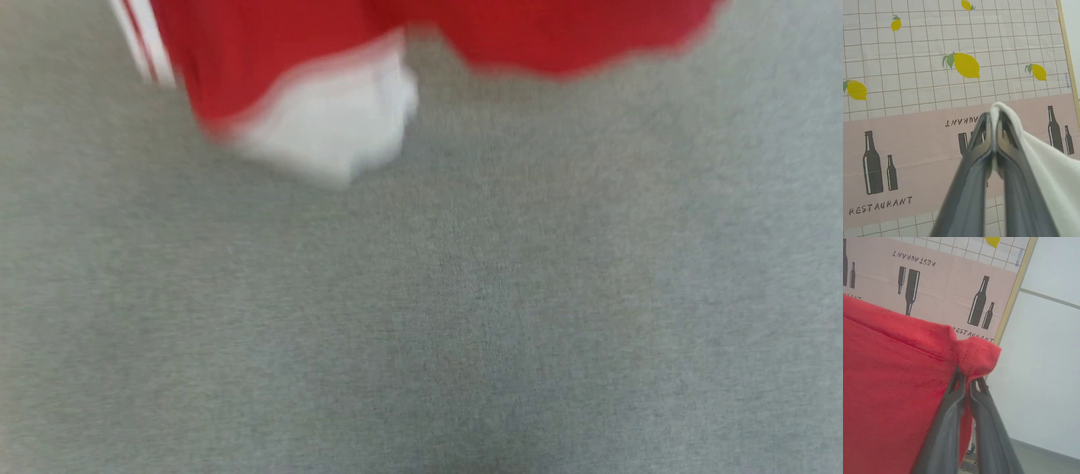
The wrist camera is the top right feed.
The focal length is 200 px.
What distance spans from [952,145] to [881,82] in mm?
297

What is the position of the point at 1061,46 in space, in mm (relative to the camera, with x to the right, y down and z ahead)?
(377, -272, 706)

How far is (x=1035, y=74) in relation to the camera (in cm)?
69.2

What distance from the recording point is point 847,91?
0.646m

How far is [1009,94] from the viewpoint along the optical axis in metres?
0.682

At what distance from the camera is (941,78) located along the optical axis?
0.665 metres

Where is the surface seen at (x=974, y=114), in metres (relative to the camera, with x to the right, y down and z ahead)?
(0.043, -0.014, 0.669)

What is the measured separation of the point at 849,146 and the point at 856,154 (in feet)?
0.106

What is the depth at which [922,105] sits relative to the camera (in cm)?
65.8

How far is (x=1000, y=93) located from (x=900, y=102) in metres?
0.325

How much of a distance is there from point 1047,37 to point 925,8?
447 millimetres

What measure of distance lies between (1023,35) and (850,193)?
76.4cm

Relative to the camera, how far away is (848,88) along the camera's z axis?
25.45 inches

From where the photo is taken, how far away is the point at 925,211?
65.3 cm

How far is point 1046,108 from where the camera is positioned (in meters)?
0.687

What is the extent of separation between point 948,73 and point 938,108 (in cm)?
12.0

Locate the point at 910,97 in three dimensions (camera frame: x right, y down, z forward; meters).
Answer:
(-0.158, -0.068, 0.655)

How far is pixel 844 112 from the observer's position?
2.107ft
